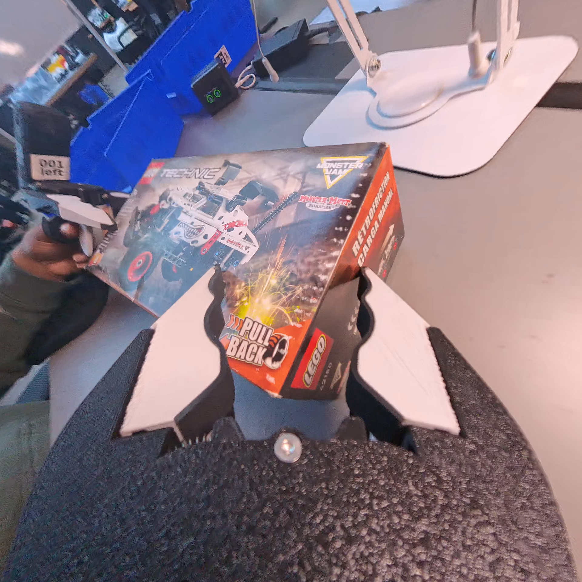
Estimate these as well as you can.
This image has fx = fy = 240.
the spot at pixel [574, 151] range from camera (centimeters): 17.9
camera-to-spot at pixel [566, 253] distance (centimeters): 15.6
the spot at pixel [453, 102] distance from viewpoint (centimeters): 24.1
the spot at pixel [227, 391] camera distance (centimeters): 7.3
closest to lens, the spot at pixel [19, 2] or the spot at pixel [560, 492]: spot at pixel [560, 492]
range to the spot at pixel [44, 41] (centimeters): 158.8
